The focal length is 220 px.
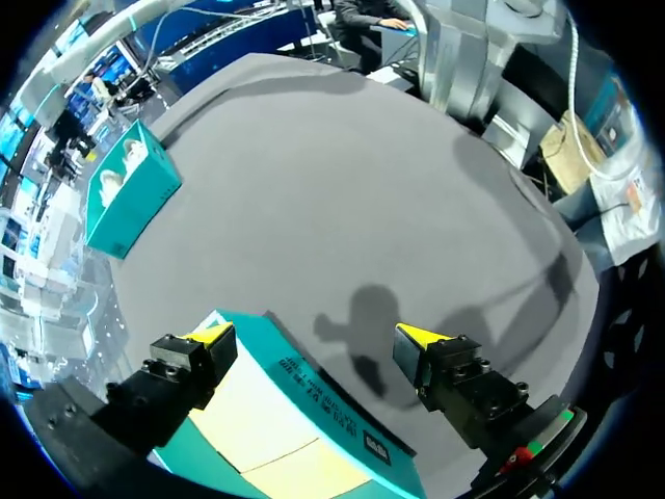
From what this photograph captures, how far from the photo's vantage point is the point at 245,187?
0.42m

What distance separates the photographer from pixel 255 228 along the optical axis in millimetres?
390

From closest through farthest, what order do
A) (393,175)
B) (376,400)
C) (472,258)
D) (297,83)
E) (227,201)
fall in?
(376,400)
(472,258)
(393,175)
(227,201)
(297,83)

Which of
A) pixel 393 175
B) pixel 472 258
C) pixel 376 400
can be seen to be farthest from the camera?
pixel 393 175

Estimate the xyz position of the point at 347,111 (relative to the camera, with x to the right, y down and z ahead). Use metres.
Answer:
(0.053, -0.332, 0.458)

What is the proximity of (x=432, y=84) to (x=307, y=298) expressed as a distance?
87.9cm

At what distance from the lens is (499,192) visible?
34.5cm

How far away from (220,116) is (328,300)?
0.62 m

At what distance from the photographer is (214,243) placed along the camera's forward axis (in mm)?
393

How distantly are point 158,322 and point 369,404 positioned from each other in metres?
0.45

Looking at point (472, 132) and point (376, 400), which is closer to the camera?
point (376, 400)

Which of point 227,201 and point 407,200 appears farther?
point 227,201

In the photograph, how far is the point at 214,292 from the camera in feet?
1.19

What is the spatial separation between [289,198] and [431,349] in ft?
1.21

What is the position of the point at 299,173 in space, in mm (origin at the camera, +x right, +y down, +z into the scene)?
(-51, -149, 415)

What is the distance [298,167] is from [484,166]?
1.338 ft

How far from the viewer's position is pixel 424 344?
0.275 feet

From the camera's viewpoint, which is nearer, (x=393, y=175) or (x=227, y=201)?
(x=393, y=175)

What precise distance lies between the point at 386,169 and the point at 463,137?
23.9cm

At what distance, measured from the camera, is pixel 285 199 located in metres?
0.40

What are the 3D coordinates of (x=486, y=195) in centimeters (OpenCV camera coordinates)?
(32.4, -10.7, 34.7)

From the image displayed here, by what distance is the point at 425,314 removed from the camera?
30.6 centimetres

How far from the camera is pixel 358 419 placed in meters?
0.25
